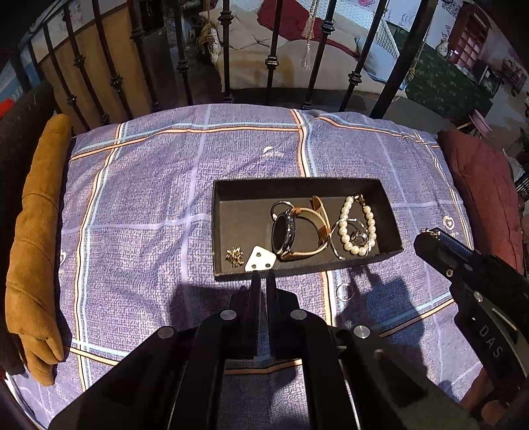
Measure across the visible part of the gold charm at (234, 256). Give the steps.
True size ~ 2.1 cm
Opposite edges: (234, 247), (234, 267)
Apparent size = 267 - 247 = 20 px
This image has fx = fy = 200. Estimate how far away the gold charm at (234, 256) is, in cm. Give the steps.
Depth = focal length * true size / apparent size = 200 * 2.1 / 20 = 21.0 cm
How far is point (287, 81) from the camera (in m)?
0.800
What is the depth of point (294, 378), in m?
0.155
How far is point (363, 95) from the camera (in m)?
0.855
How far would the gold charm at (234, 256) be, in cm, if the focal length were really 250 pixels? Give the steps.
Depth = focal length * true size / apparent size = 250 * 2.1 / 20 = 26.2 cm
